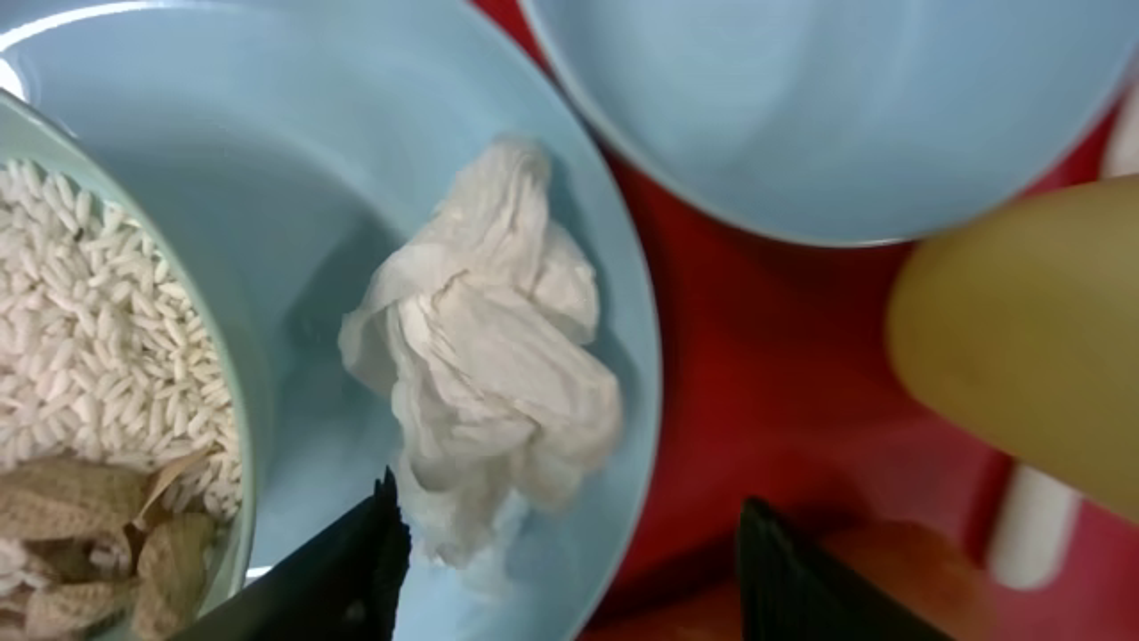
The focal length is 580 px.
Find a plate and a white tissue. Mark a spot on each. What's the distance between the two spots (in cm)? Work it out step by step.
Plate: pixel (844, 123), depth ≈ 14.0 cm
White tissue: pixel (468, 330), depth ≈ 11.0 cm
Gap across the image ≈ 10.0 cm
Depth gap = 14.0 - 11.0 = 3.0 cm
Total distance = √(gap across the image² + depth gap²) = √(10.0² + 3.0²) = 10.4 cm
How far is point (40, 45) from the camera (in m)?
0.108
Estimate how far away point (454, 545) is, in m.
0.114
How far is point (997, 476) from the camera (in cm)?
17.1
